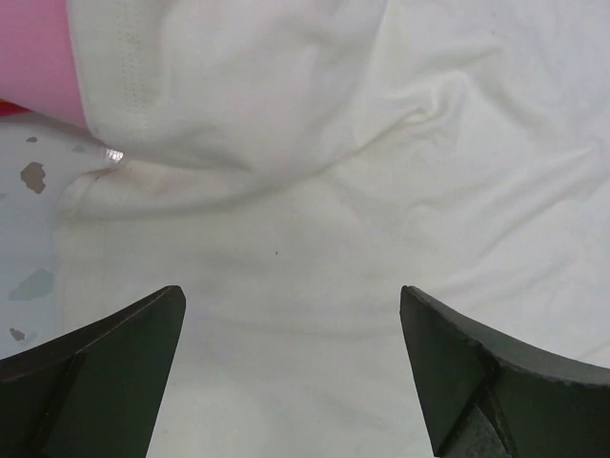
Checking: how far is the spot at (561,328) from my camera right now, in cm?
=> About 30.3 cm.
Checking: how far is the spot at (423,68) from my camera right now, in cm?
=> About 25.7 cm.
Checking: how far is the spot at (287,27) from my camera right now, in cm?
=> About 17.3 cm.
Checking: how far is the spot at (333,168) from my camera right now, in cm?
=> About 24.6 cm.
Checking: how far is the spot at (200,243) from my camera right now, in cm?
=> About 22.9 cm.
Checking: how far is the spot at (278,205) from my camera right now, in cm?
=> About 23.9 cm.
